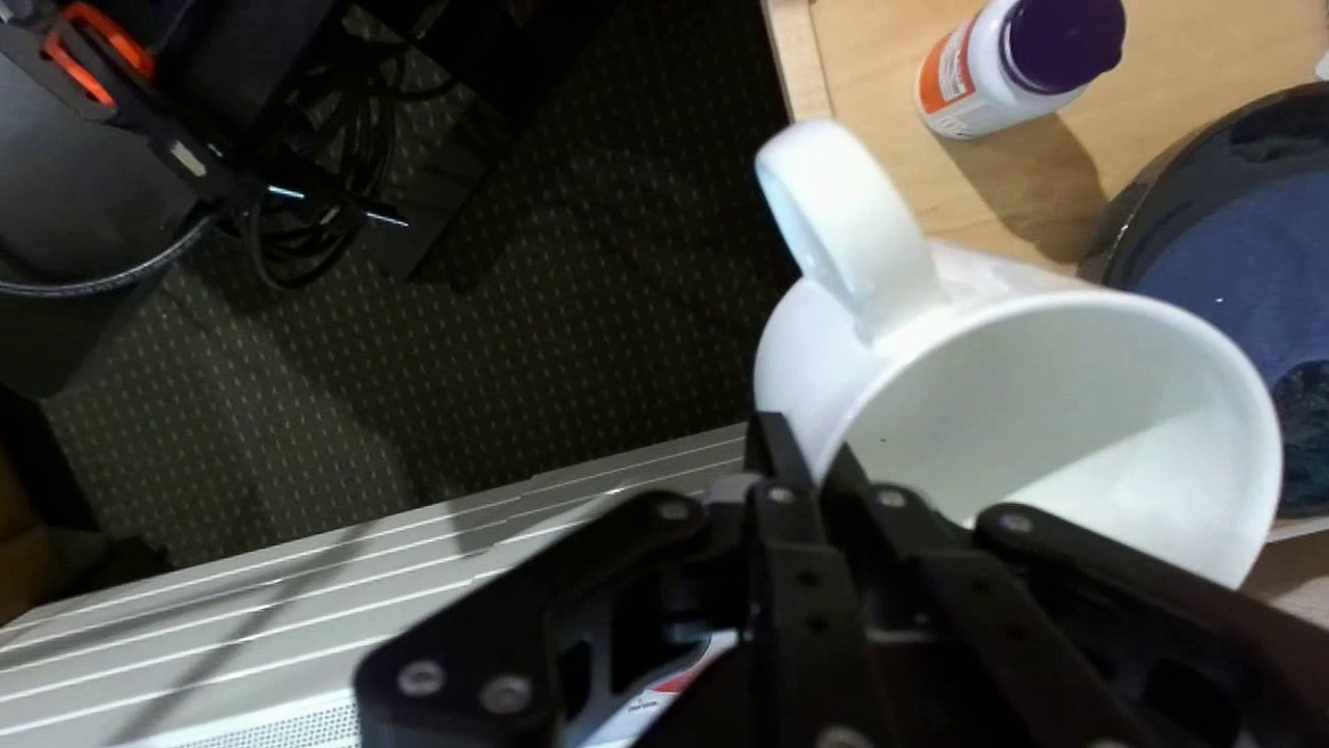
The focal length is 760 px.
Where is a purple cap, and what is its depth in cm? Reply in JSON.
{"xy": [1063, 32], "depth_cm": 27.4}
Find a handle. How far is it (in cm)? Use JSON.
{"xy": [846, 221], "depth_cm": 14.4}
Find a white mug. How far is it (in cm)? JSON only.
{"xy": [1091, 403], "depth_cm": 18.4}
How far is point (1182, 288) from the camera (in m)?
0.38
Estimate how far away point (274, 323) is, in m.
1.16
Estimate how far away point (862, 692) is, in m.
0.07
